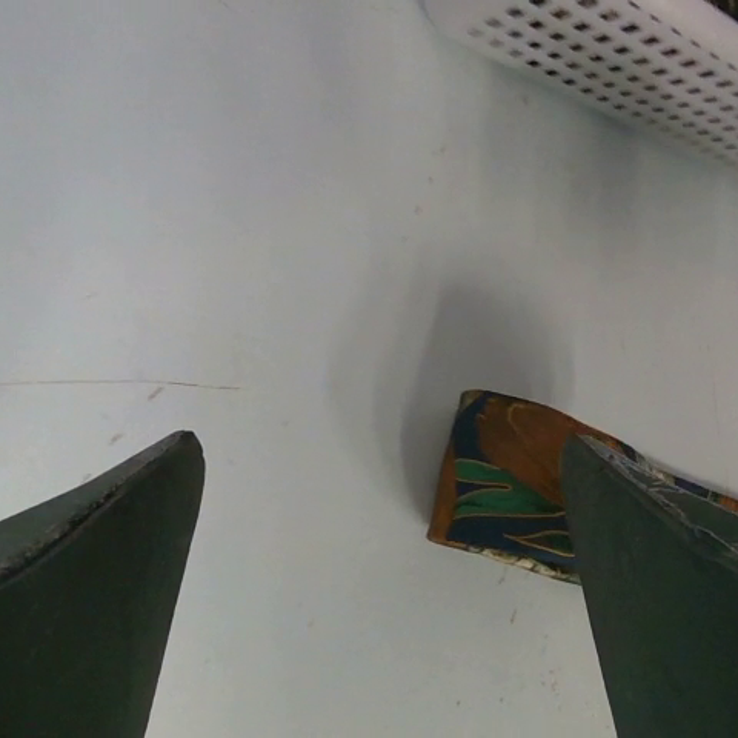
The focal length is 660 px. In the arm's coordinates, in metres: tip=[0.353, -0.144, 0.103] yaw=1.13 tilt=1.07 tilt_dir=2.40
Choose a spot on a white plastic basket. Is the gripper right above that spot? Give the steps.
White plastic basket: pixel (655, 57)
Spot straight below the gripper: (248, 446)
Offset right in the image ≈ 0.131 m
Offset up in the image ≈ 0.146 m
Image right, in the arm's axes = (cos(yaw), sin(yaw)) = (cos(1.13), sin(1.13)) = (0.427, 0.904)
Image up, in the arm's axes = (-sin(yaw), cos(yaw)) = (-0.904, 0.427)
Move = offset right · image right + offset up · image up = 0.131 · (0.427, 0.904) + 0.146 · (-0.904, 0.427) = (-0.076, 0.181) m
New position = tip + move = (0.353, -0.144) + (-0.076, 0.181) = (0.277, 0.037) m
Length of the move = √((-0.076)² + 0.181²) = 0.196 m
Lined up (within 0.02 m)? 0.196 ≥ 0.02, so no
